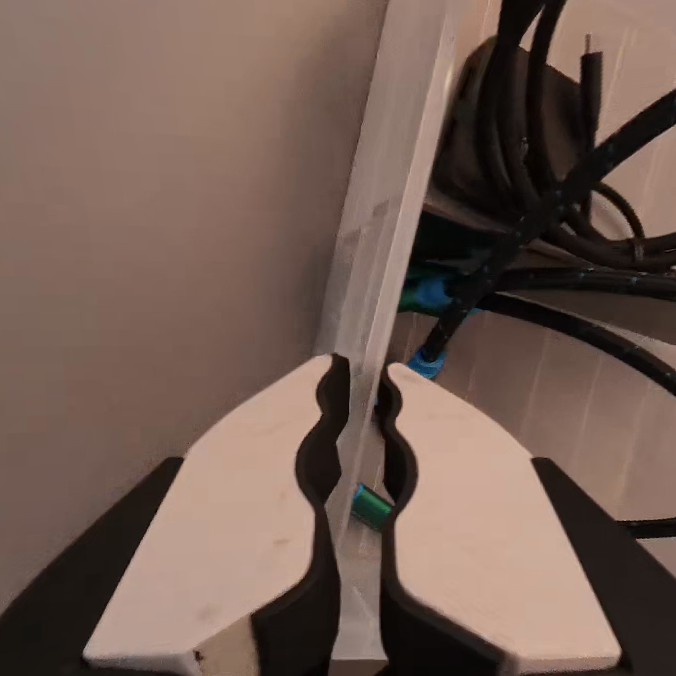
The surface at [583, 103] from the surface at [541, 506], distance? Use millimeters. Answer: 198 mm
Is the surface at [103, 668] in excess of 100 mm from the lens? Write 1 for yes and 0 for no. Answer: 0
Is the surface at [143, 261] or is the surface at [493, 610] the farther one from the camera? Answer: the surface at [143, 261]
